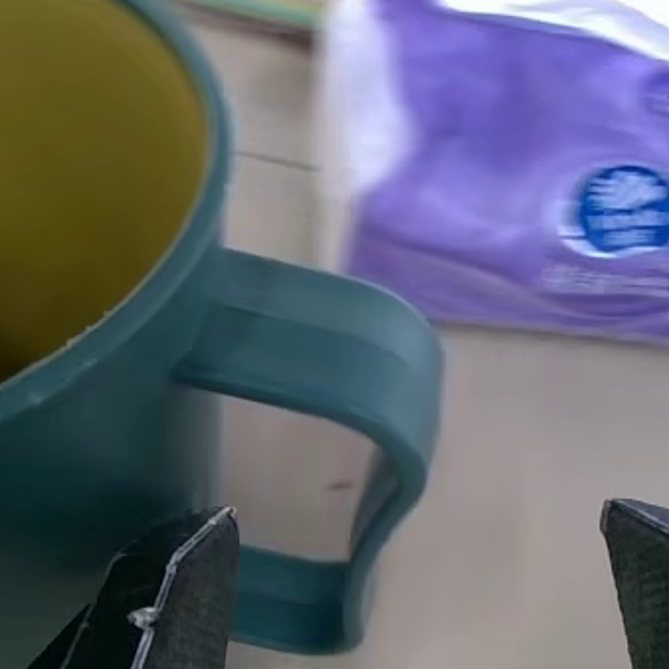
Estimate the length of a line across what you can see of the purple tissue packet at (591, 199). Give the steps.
Physical span: about 6.2 cm
Edge pixels: (550, 328), (638, 52)
Span in the image = sqrt((638 - 550)^2 + (328 - 52)^2) = 290 px
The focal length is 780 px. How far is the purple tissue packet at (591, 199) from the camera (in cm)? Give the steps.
Depth = focal length * physical span / span in the image = 780 * 6.2 / 290 = 16.7 cm
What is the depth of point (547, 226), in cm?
17.5
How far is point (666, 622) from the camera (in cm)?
8.1
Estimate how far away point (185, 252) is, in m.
0.074
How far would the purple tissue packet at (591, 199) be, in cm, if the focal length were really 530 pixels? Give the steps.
Depth = focal length * physical span / span in the image = 530 * 6.2 / 290 = 11.3 cm
